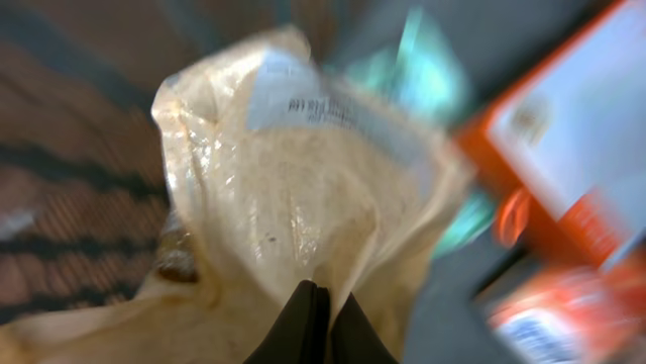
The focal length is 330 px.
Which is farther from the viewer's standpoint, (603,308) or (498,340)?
(498,340)

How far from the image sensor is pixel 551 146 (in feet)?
0.449

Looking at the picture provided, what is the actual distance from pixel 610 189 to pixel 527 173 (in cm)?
3.3

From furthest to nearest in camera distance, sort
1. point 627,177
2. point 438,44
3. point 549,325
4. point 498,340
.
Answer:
point 438,44
point 498,340
point 549,325
point 627,177

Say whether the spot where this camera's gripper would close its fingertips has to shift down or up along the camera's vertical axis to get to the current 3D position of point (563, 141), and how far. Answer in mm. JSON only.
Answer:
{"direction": "up", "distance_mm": 51}

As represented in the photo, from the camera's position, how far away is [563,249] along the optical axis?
144 mm

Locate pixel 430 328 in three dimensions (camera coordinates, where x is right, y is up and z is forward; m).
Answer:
(0.061, -0.083, 0.187)

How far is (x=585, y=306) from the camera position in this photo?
0.493 ft

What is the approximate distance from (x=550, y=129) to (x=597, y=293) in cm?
8.0

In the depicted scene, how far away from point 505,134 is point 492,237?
73 millimetres

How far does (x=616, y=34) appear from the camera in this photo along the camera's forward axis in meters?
0.149

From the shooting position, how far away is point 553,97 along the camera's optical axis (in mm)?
141

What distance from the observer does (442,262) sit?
19.0cm

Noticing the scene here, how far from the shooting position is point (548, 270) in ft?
0.520

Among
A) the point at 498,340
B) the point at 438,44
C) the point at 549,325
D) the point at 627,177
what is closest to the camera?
the point at 627,177

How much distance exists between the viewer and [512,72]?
0.639 ft

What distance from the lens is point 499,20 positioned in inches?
7.88

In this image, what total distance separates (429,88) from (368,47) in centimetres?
4.9

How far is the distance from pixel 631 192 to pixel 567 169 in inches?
1.04

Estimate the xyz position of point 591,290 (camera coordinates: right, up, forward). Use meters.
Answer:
(0.124, -0.050, 0.150)

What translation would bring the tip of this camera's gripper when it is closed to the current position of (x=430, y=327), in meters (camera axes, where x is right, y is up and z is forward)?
(0.062, -0.049, 0.092)

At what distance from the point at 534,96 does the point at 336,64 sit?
113 millimetres

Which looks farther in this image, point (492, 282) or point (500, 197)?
point (492, 282)

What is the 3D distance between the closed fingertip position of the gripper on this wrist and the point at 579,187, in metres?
0.117

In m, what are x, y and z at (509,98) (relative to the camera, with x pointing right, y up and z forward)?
(0.080, 0.037, 0.142)
